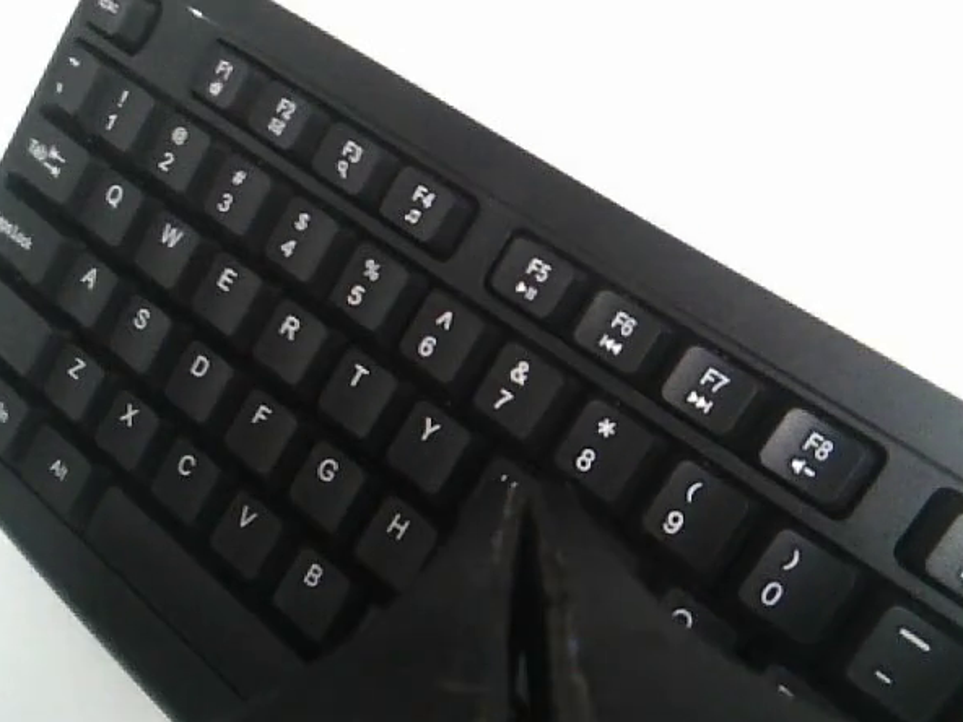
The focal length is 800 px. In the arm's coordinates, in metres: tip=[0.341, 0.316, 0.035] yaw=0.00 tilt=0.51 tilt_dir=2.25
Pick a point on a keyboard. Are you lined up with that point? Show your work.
Keyboard: pixel (305, 309)
Spot straight below the gripper: (568, 549)
Error right in the image ≈ -0.058 m
Error up in the image ≈ 0.044 m
Image right, in the arm's axes = (cos(yaw), sin(yaw)) = (cos(0.00), sin(0.00)) = (1.000, 0.000)
Image up, in the arm's axes = (-sin(yaw), cos(yaw)) = (0.000, 1.000)
Move = error right · image right + error up · image up = -0.058 · (1.000, 0.000) + 0.044 · (0.000, 1.000) = (-0.058, 0.044) m
Target = tip + move = (0.341, 0.316) + (-0.058, 0.044) = (0.283, 0.360) m
Length of the move = √((-0.058)² + 0.044²) = 0.073 m
Lined up (within 0.02 m)? 0.073 ≥ 0.02, so no
